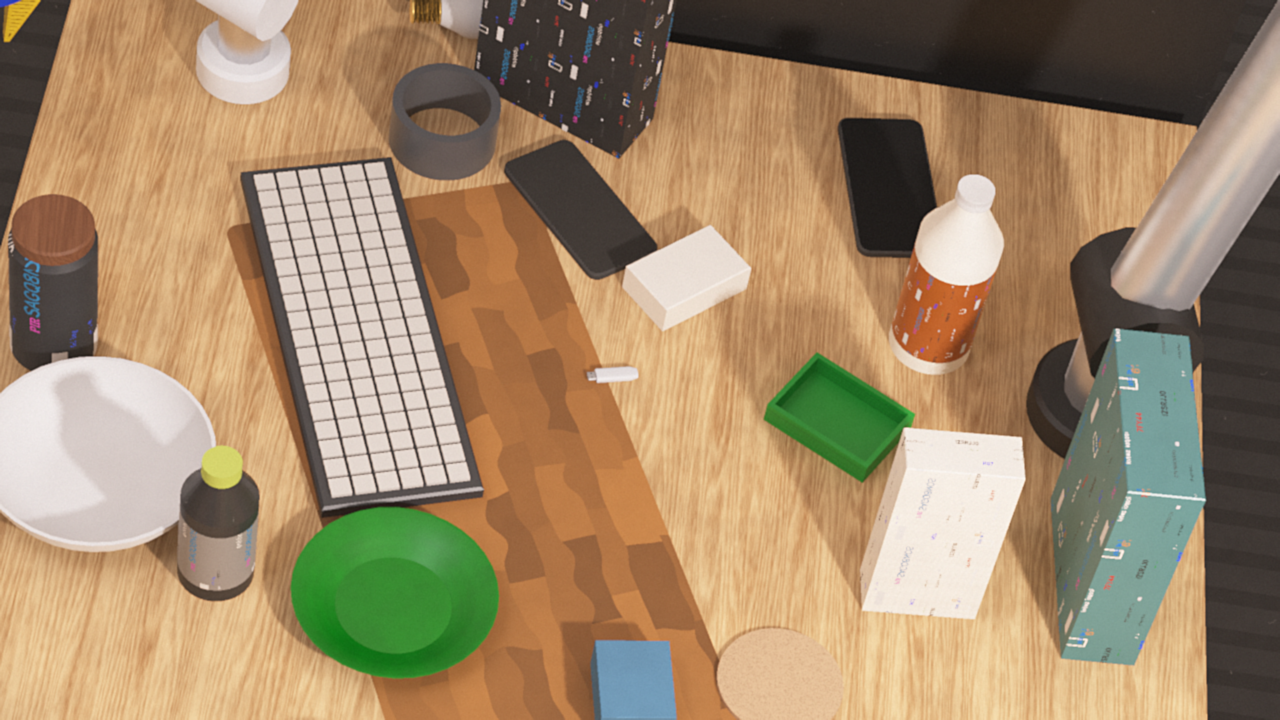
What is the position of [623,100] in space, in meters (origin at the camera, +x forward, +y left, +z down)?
(2.899, 0.014, -0.221)

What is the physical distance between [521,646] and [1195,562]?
0.560m

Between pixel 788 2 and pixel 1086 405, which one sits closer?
pixel 1086 405

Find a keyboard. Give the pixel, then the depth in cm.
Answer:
(359, 337), 276.7 cm

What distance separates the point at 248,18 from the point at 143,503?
0.450m

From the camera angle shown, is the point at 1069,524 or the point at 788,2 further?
the point at 788,2

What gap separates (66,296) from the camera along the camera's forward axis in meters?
2.644

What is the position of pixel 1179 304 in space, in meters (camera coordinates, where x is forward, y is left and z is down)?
(2.677, -0.424, -0.044)

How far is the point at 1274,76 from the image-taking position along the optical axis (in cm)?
249.3

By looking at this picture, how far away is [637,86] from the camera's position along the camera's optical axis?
2894 millimetres

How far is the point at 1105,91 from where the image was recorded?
3094 mm

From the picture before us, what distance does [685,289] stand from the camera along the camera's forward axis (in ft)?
9.283

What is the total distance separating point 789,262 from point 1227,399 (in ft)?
3.840

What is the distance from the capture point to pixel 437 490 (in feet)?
8.805

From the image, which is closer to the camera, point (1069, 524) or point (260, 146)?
point (1069, 524)

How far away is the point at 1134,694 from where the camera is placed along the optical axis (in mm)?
2665

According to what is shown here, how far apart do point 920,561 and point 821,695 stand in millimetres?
129

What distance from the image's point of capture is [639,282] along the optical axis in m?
2.832
